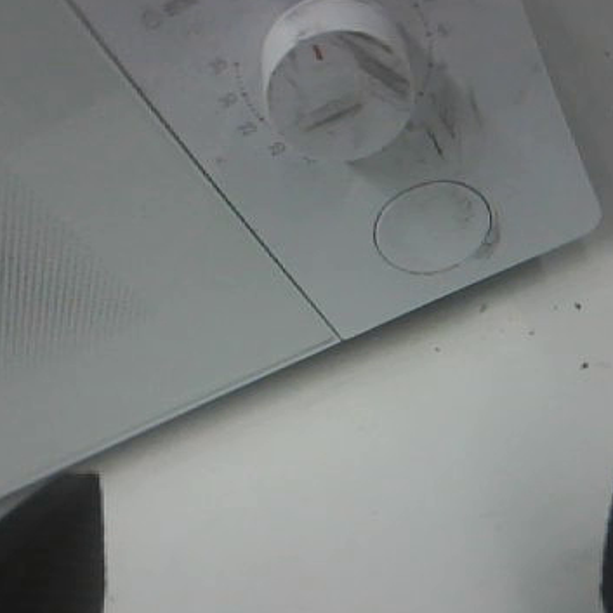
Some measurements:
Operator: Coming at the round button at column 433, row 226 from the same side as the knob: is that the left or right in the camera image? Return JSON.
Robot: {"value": "left"}
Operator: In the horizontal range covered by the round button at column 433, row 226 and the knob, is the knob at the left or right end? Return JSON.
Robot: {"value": "left"}
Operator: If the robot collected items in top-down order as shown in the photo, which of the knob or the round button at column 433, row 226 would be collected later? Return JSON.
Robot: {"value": "the round button"}
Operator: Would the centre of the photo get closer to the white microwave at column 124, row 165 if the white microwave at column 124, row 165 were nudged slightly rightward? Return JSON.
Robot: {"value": "yes"}
